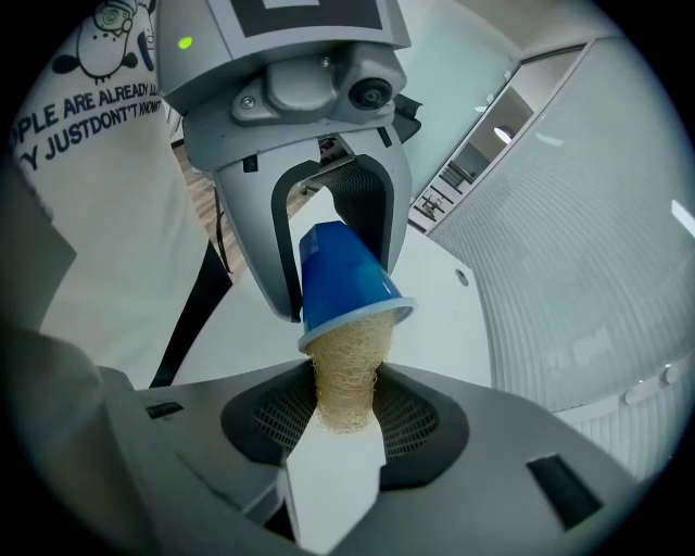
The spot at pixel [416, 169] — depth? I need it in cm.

146 cm

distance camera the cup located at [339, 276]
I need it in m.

0.08 m

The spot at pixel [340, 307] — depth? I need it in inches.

3 in

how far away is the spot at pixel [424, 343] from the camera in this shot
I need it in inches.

11 in

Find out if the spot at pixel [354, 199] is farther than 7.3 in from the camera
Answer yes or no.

no

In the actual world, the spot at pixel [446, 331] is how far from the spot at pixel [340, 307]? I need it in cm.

34 cm

